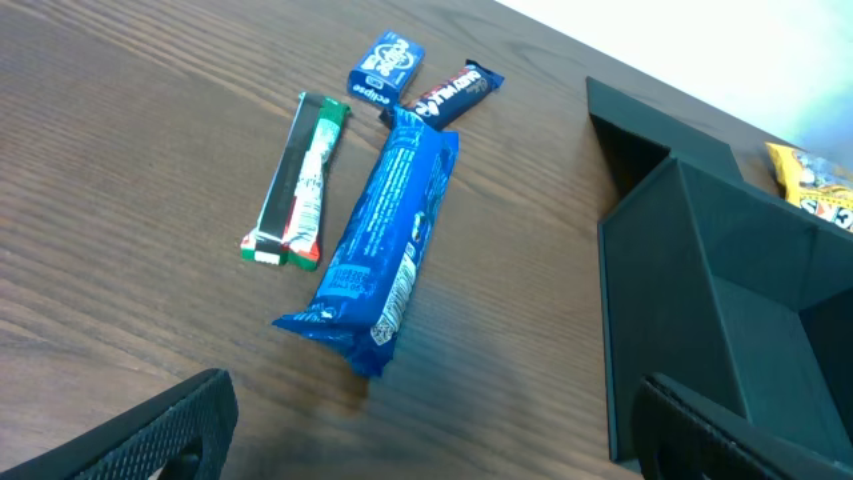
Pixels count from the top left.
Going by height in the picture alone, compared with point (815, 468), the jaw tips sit higher.
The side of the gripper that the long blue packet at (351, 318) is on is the left.
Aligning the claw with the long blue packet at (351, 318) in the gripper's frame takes 1.3 inches left and 1.5 inches down.
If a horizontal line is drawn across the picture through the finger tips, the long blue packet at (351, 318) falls above it.
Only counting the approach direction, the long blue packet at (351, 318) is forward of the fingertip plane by 3.1 inches.
